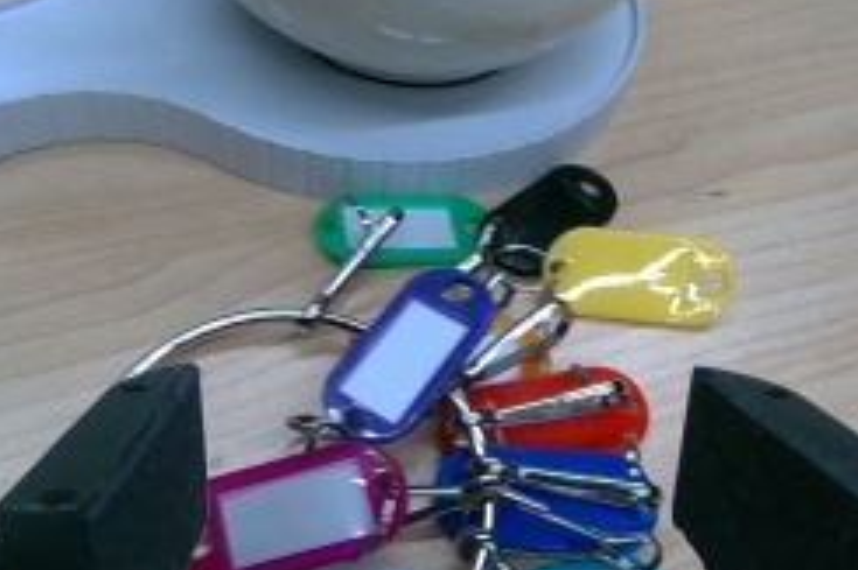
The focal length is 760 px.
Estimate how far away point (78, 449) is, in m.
0.075
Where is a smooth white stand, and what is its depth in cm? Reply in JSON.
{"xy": [152, 75], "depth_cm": 20.3}
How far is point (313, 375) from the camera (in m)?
0.176
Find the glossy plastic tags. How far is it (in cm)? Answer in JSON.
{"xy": [400, 340], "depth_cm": 16.1}
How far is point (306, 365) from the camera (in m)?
0.177
